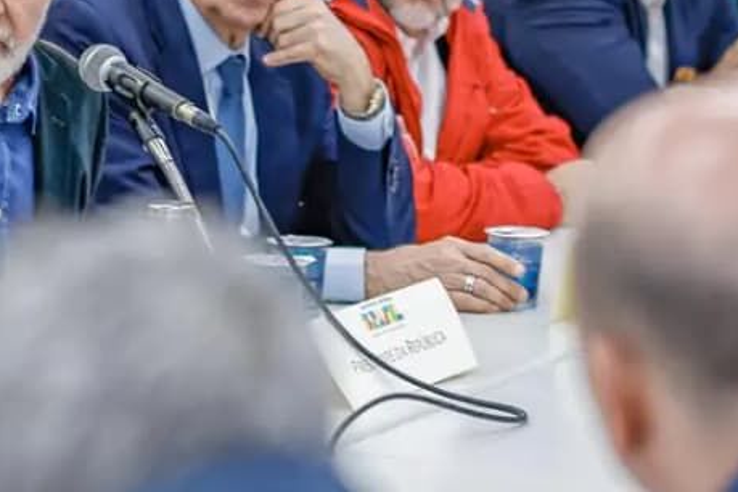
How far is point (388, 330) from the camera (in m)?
2.75
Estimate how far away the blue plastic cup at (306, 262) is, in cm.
302.9
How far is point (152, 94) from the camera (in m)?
2.69
